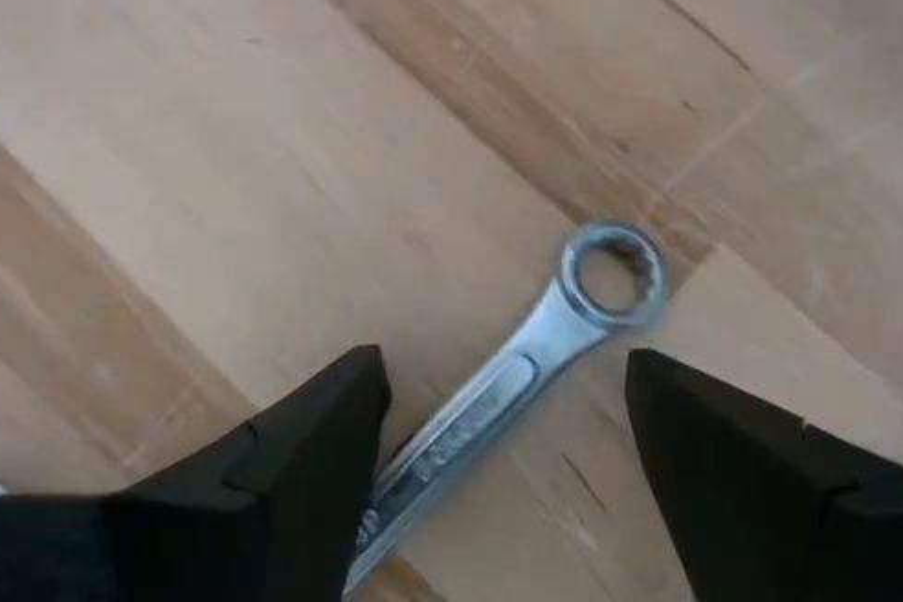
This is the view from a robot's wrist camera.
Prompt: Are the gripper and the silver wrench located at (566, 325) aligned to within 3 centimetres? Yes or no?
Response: yes

